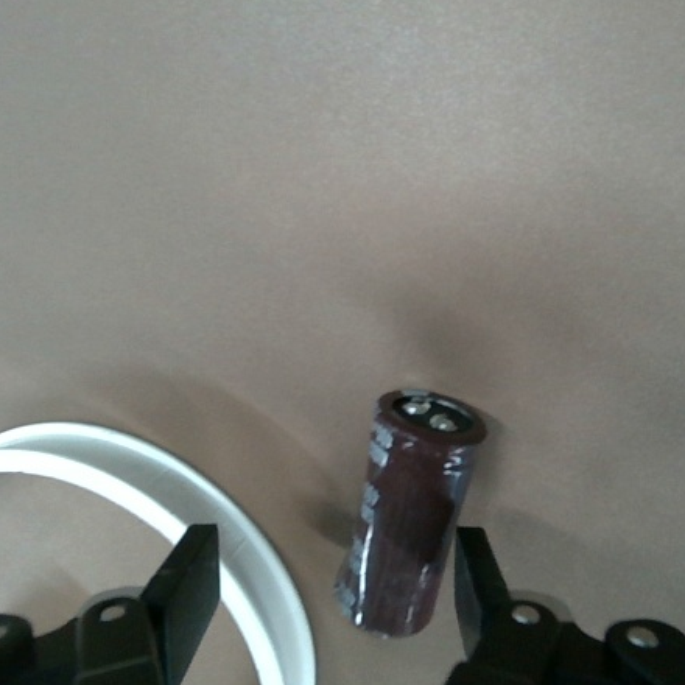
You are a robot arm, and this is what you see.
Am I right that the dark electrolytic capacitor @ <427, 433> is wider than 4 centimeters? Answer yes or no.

No.

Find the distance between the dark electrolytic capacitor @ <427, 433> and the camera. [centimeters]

14.8 centimeters.

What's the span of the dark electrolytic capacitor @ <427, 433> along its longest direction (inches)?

2.6 inches.

